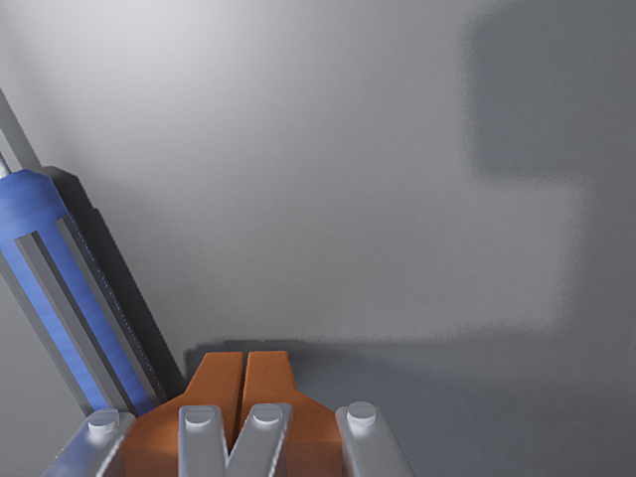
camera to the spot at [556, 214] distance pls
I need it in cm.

about 10.8 centimeters

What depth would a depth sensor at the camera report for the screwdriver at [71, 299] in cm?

about 9.9 centimeters

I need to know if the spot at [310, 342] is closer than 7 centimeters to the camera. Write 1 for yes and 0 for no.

0

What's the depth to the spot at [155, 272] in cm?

about 11.2 centimeters

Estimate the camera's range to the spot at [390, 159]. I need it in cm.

about 10.4 centimeters

